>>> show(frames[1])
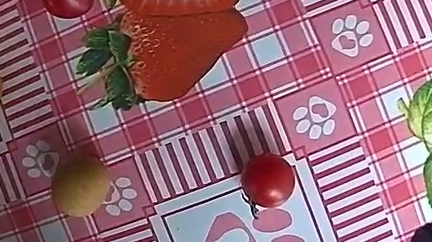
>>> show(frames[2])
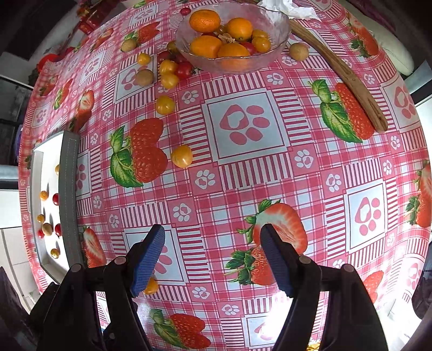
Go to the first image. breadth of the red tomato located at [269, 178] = 24 millimetres
